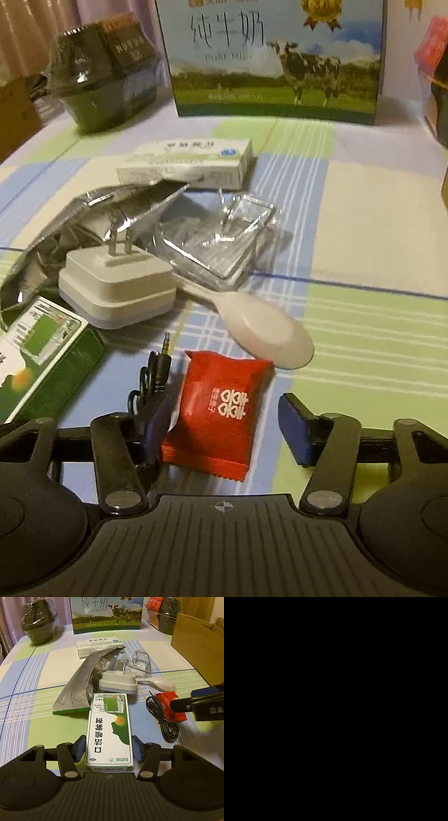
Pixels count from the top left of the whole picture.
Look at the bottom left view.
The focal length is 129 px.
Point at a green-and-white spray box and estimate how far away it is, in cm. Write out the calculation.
Position in the image: (109, 729)
Edge pixels: (87, 733), (130, 733)
Size in the image = 130 - 87 = 43 px
Physical size: about 5.2 cm
Distance = focal length * physical size / size in the image = 129 * 5.2 / 43 = 15.6 cm
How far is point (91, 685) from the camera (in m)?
0.195
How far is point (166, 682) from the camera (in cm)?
23.7
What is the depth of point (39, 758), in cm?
7.3
